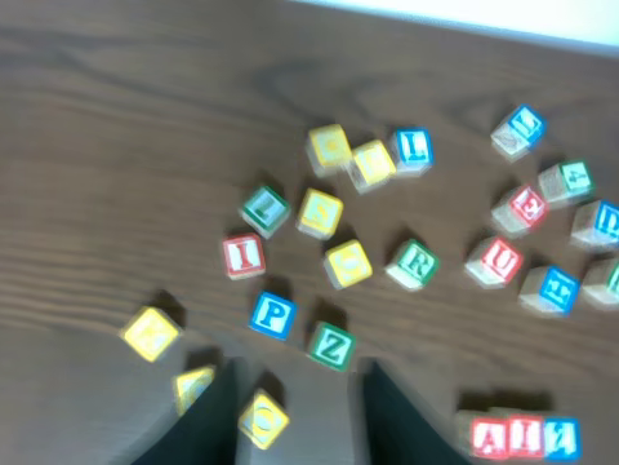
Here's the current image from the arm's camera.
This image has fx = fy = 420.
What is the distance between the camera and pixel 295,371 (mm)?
~354 mm
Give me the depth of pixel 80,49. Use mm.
~389 mm
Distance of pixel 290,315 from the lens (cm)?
~33.3 cm
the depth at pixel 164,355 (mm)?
~342 mm
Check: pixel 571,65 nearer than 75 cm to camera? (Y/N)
Y
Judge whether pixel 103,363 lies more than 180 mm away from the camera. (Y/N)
Y
